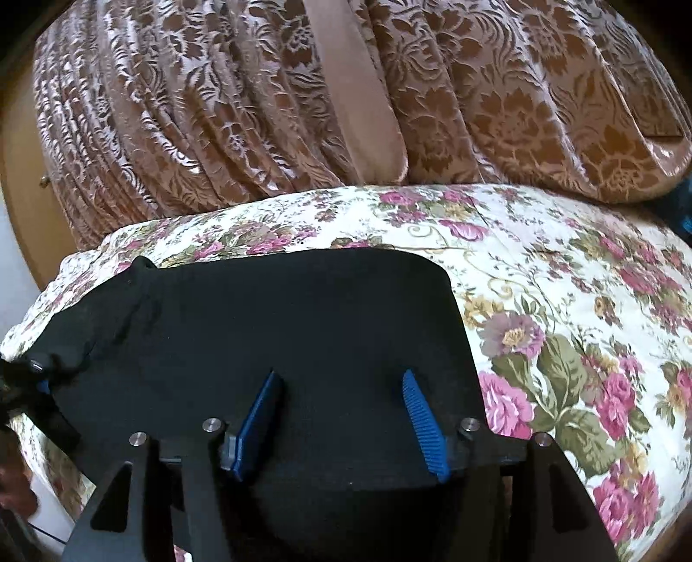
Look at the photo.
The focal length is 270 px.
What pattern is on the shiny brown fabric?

It has a pattern of flowers and leaves.

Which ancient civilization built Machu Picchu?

The Inca built Machu Picchu in the 15th century.

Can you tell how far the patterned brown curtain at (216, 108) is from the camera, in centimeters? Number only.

39.6

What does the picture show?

A black garment or cloth lies on a floral-patterned surface in front of shiny brown patterned fabric, with black gripper jaws that have blue pads in the foreground.

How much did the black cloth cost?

Can't tell from the photo.

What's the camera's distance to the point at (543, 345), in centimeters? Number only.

14.8

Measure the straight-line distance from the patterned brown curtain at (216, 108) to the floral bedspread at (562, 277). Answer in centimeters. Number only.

64.1

